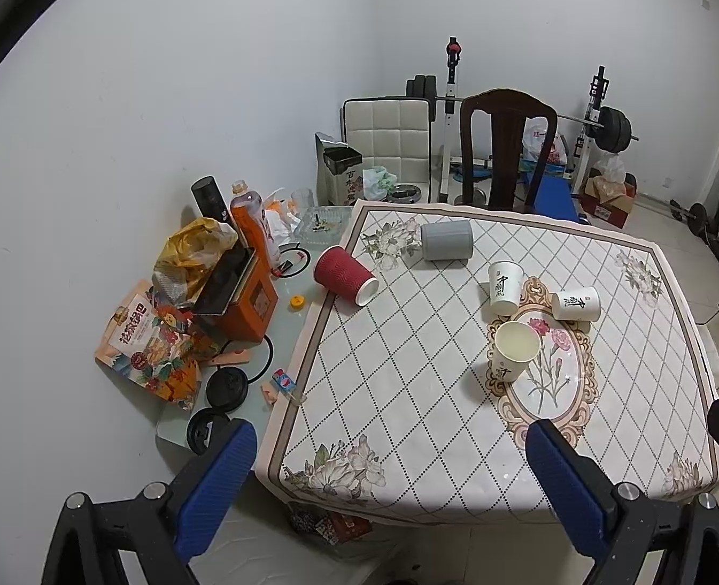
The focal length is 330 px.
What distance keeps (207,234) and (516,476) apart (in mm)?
684

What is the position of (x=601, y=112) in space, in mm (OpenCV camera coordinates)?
(1544, -1261, 1493)

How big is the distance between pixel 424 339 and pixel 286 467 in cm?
32.3

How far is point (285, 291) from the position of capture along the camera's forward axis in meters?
0.705

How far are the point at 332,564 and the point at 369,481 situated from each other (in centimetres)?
31.8

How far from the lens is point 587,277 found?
24.70 inches

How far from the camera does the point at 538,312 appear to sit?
582 mm

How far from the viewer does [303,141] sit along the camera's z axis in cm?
109.8

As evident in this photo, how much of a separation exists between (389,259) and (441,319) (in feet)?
0.643

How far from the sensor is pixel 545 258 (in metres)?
0.677

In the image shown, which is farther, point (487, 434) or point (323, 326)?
point (323, 326)

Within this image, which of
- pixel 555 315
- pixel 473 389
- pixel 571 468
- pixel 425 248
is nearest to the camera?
pixel 571 468

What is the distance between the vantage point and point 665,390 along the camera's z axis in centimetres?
41.3

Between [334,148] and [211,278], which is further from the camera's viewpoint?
[334,148]

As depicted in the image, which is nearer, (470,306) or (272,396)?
(272,396)

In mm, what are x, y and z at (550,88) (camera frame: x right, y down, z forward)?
(1289, -1494, 1706)

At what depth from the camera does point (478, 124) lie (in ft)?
6.992

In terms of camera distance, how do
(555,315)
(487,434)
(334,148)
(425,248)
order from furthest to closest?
1. (334,148)
2. (425,248)
3. (555,315)
4. (487,434)

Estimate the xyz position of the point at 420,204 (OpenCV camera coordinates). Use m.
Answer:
(0.161, -0.239, 0.860)

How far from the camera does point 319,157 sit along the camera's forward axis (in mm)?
1241

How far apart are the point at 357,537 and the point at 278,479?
0.319 meters

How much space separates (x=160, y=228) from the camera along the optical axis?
55.1 centimetres

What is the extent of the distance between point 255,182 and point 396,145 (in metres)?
0.832
